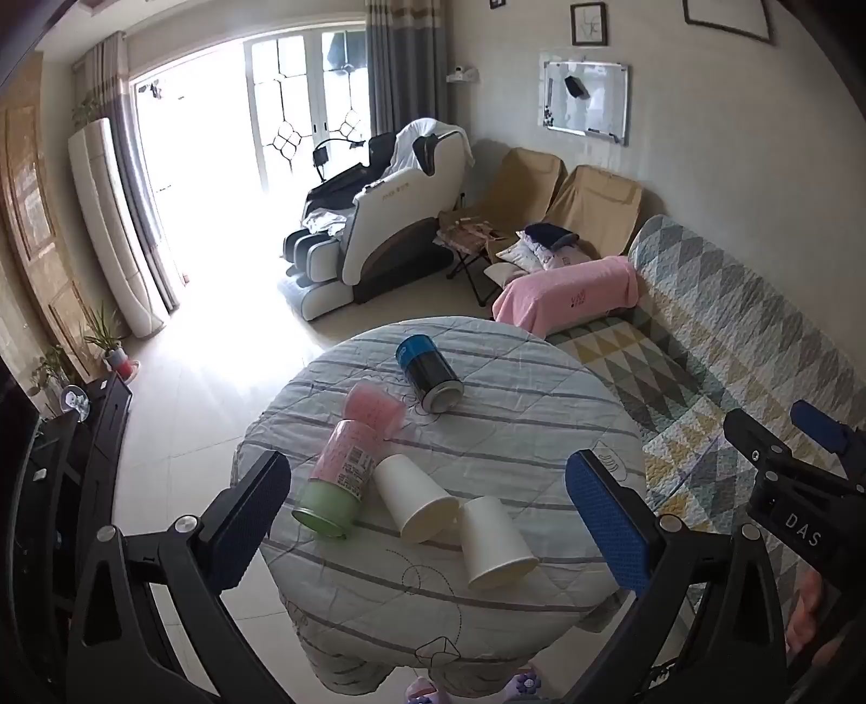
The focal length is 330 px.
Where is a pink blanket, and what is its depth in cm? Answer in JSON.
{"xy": [542, 301], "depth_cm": 101.4}
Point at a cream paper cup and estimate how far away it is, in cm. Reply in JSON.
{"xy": [497, 555], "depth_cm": 26.3}
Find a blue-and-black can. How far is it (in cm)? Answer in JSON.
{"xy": [437, 387], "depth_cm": 44.7}
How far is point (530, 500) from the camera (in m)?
0.37
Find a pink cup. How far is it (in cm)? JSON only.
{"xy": [371, 406], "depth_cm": 42.6}
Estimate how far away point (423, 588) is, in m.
0.29
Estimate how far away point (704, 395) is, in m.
0.90
